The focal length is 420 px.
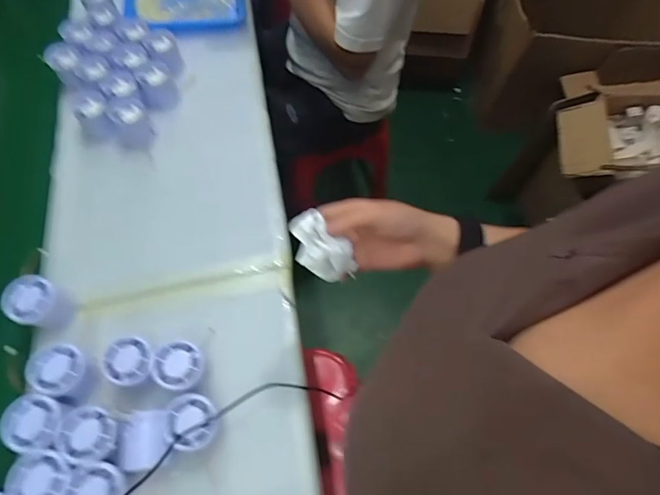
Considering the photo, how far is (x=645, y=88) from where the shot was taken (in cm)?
113.2

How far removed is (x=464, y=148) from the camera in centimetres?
160.3

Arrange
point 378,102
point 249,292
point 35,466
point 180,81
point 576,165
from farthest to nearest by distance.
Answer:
point 576,165 > point 378,102 > point 180,81 > point 249,292 > point 35,466

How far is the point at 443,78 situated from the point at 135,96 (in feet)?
4.549

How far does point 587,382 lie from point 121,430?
0.457 meters

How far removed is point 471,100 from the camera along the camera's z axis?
72.43 inches

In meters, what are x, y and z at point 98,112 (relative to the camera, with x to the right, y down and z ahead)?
(-0.355, -0.207, 0.646)

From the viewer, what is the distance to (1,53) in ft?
4.254

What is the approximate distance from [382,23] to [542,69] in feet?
3.202

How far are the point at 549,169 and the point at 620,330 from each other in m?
1.423

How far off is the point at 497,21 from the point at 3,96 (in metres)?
1.707

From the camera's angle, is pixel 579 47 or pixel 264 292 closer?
pixel 264 292

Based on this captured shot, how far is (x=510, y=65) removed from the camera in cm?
141.4

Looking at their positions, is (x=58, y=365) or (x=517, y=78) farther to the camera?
(x=517, y=78)

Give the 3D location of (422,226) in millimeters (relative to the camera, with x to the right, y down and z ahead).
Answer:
(81, -18, 371)

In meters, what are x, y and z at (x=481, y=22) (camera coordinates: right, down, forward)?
(0.550, -0.821, 1.553)

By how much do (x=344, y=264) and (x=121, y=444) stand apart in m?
0.313

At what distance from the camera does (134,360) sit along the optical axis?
0.478 metres

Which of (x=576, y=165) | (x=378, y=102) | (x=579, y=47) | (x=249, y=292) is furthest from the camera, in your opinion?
(x=579, y=47)

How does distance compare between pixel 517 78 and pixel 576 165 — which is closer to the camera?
pixel 576 165

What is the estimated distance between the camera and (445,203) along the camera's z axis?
1.670 metres

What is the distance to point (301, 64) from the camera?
37.47 inches

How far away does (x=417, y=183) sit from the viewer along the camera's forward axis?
1.653 metres
